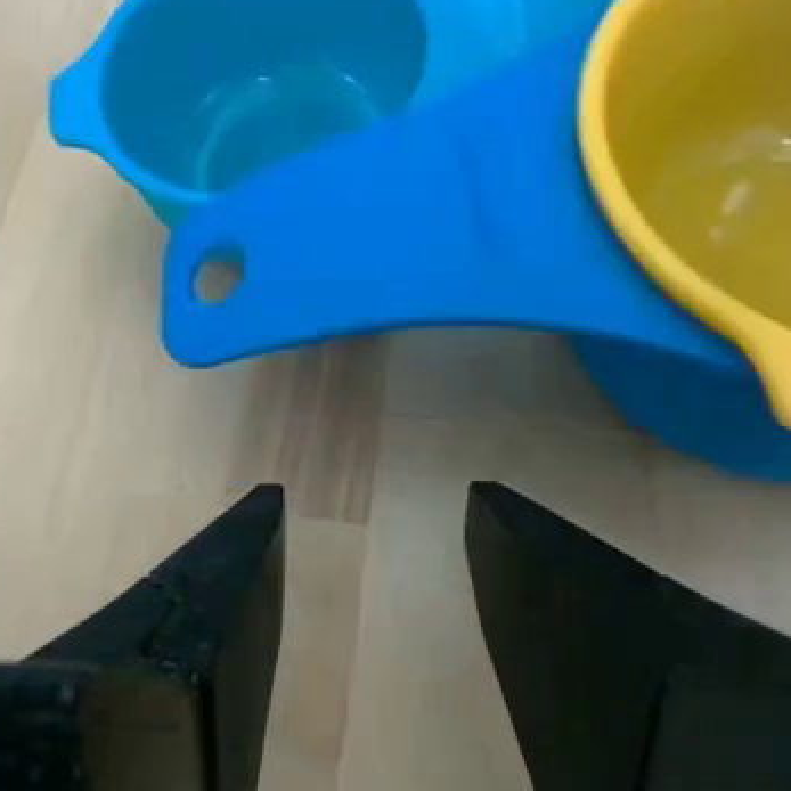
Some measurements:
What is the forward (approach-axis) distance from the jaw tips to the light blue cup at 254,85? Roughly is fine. approximately 8 cm
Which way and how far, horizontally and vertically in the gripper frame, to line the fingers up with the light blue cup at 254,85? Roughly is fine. left by 2 cm, then up by 6 cm
